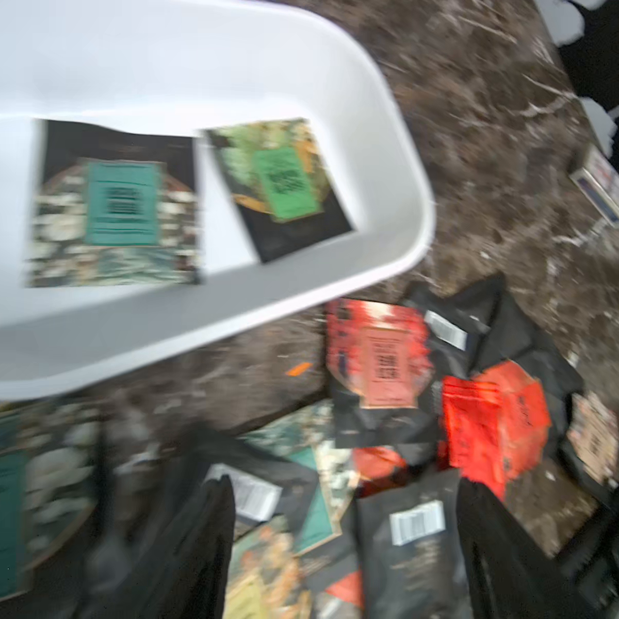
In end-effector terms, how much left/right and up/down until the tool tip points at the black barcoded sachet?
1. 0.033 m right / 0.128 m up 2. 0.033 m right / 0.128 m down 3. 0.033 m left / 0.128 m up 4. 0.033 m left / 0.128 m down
2
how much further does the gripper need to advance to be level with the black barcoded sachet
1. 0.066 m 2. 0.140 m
1
